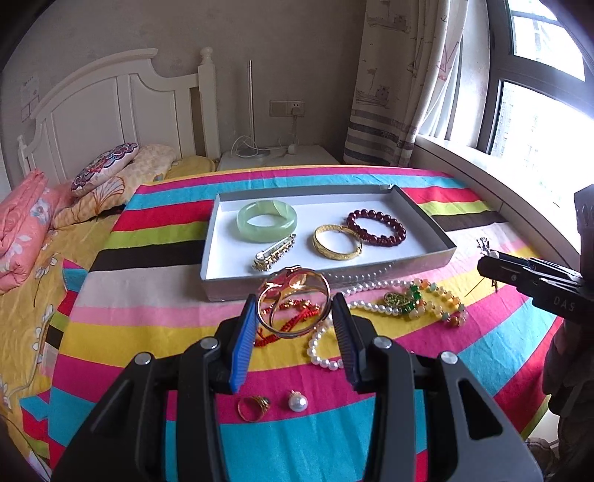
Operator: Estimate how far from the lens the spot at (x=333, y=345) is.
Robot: 17.8cm.
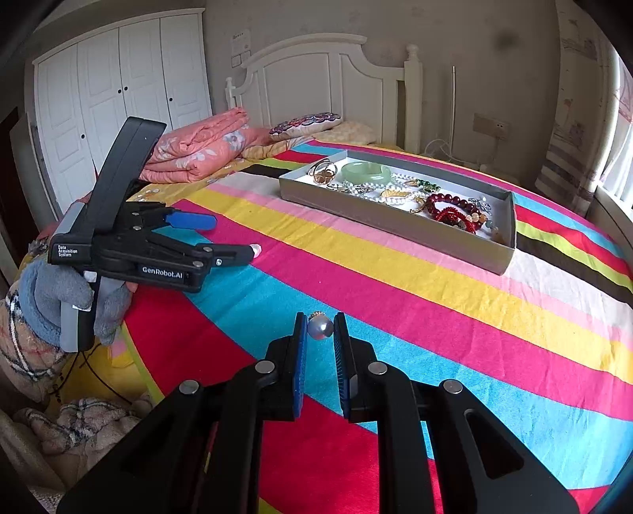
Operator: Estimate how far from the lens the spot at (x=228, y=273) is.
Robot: 21.7cm.
